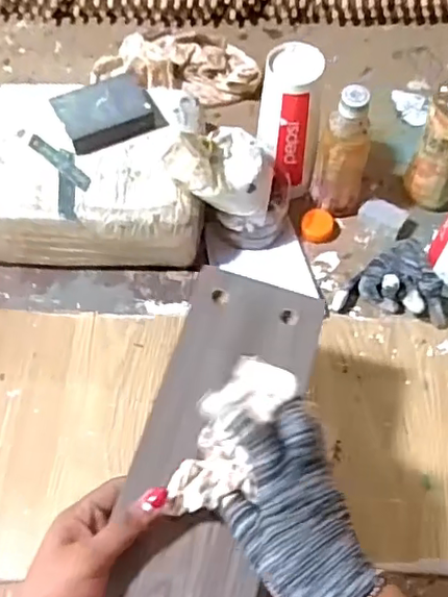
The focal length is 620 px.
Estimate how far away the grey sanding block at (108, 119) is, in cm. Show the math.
Edges: (63, 127), (150, 95)
Physical span ≈ 10.4 cm
Span in pixels = √((150 - 63)² + (127 - 95)²) = 93 px
Depth = focal length × physical span / span in pixels = 620 × 10.4 / 93 = 69.3 cm
